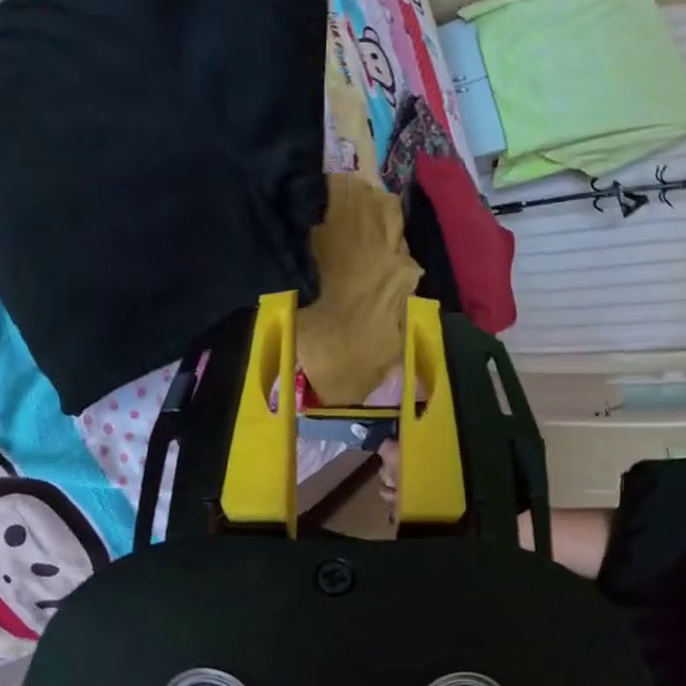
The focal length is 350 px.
point (582, 104) depth value - 122.9 cm
farther from viewpoint point (424, 254) vs point (119, 532) - Point (424, 254)
depth of point (516, 124) - 142.9 cm
depth reading for point (439, 206) - 55.8 cm
point (506, 10) depth value - 116.2 cm
line length point (506, 10) to point (119, 532) - 233.9 cm
point (432, 285) depth - 56.3 cm
